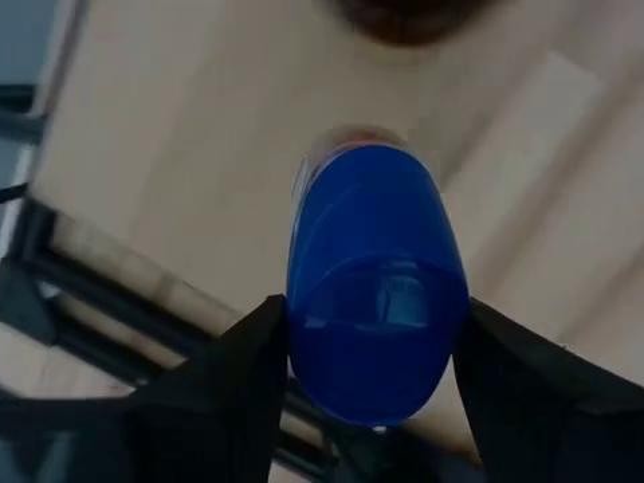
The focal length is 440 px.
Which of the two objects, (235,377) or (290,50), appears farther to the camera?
(290,50)

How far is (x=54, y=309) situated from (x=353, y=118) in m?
0.293

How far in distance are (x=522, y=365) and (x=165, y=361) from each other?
35.7 centimetres

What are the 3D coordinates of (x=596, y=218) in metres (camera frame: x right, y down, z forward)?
(0.190, -0.016, 0.292)

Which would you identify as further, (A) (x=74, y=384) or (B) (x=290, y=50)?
(A) (x=74, y=384)

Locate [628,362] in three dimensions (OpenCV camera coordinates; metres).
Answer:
(0.237, 0.094, 0.323)

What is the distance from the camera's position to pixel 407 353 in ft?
0.299

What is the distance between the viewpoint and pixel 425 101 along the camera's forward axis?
0.284 meters

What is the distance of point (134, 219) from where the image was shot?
291 millimetres

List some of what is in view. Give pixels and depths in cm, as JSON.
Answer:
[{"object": "blue bottle", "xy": [373, 315], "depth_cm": 8.9}]

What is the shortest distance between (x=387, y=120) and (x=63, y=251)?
11.15 inches

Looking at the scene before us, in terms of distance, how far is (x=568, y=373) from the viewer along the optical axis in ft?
0.218

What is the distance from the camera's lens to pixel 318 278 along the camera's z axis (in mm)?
89

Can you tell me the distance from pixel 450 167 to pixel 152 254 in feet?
0.694

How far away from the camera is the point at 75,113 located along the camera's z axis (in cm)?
27.2

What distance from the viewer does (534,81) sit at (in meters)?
0.270

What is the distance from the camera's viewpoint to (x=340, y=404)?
0.314 ft
